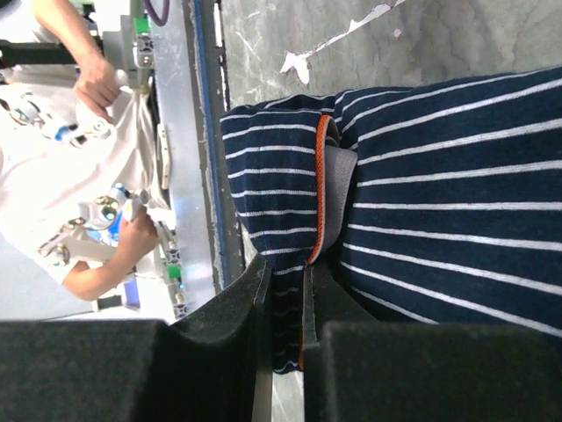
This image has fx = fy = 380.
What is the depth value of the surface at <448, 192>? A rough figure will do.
It's 8 cm away.
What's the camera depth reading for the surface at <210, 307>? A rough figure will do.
It's 9 cm away.
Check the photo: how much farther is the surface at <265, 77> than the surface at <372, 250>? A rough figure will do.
That's about 11 cm.
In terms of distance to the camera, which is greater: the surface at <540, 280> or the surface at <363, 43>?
The surface at <363, 43> is the more distant one.
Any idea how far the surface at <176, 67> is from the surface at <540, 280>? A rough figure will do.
Best guess: 49 cm.
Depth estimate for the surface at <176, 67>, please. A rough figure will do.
Somewhere near 48 cm.
